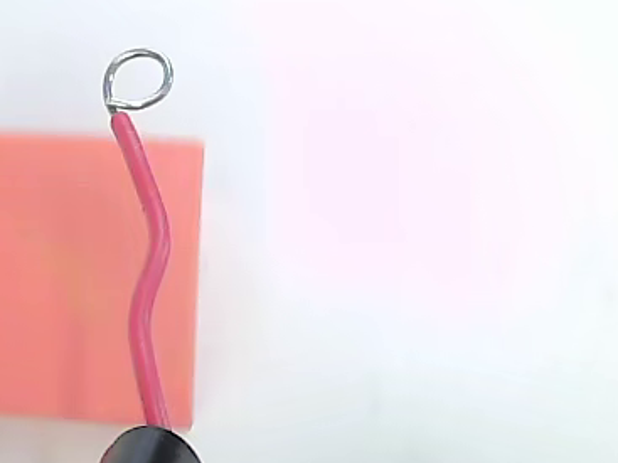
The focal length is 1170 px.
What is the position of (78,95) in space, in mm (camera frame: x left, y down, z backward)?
(50, -29, -246)

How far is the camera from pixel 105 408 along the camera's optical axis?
191mm

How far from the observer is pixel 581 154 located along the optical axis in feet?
0.834

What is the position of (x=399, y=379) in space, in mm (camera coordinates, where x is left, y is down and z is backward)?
(-19, 31, -242)

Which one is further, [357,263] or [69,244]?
[357,263]

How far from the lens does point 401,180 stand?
0.818 feet

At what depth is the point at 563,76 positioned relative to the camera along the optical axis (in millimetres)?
257

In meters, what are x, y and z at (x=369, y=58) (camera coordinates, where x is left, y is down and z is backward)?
(-0.013, -0.038, -0.253)

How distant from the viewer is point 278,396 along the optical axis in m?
0.238

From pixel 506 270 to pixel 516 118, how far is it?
0.112ft

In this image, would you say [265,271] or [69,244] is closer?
[69,244]

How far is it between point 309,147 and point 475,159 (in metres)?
0.036

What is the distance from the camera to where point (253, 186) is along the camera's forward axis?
246 millimetres

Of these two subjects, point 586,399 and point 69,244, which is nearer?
point 69,244

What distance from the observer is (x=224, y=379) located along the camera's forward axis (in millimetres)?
238

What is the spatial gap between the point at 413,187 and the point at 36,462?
0.099 m

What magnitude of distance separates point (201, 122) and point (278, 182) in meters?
0.021

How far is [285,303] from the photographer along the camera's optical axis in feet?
0.794

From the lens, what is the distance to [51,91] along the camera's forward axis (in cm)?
24.6

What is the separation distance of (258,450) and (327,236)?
1.86 inches

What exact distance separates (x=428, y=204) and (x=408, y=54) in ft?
0.111
